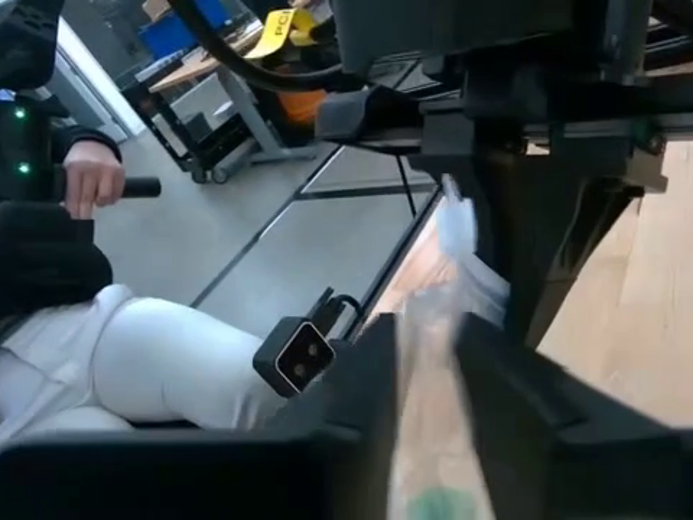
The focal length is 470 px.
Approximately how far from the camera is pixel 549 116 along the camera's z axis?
0.140m

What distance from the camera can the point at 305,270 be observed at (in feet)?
6.723

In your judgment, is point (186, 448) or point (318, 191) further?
point (318, 191)

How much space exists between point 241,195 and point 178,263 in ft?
2.122

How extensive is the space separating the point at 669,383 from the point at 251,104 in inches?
129.94

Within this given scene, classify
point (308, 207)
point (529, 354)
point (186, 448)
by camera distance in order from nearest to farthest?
point (186, 448) < point (529, 354) < point (308, 207)

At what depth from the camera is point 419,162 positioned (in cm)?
16.4

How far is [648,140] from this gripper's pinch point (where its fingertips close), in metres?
0.086

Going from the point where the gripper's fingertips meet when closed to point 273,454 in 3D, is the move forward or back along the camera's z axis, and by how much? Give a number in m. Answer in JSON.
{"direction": "back", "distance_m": 0.073}

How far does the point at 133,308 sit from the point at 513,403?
840mm

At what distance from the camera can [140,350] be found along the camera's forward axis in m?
0.754

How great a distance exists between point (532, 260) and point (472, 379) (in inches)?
2.81

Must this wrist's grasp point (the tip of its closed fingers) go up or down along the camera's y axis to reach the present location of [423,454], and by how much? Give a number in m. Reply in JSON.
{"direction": "down", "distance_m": 0.096}

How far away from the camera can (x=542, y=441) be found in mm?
62

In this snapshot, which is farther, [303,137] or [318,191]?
[303,137]

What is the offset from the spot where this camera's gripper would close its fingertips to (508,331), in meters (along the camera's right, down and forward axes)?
(0.037, 0.006, 0.048)

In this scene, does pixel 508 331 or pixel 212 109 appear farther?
pixel 212 109

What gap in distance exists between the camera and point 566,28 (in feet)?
0.366

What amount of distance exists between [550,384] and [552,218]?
8.5 centimetres

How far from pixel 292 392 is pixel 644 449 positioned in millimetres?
310

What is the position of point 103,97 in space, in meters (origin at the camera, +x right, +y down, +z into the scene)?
(-2.129, -1.430, 4.236)

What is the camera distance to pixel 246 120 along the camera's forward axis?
10.879 feet

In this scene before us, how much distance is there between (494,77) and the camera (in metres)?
0.137

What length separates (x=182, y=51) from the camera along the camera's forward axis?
3.316 metres

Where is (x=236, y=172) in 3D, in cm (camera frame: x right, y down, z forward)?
(-82.5, -66.0, 359.5)

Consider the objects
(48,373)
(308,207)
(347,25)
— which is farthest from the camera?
(308,207)

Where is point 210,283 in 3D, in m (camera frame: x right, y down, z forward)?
(-0.675, 0.118, 2.390)
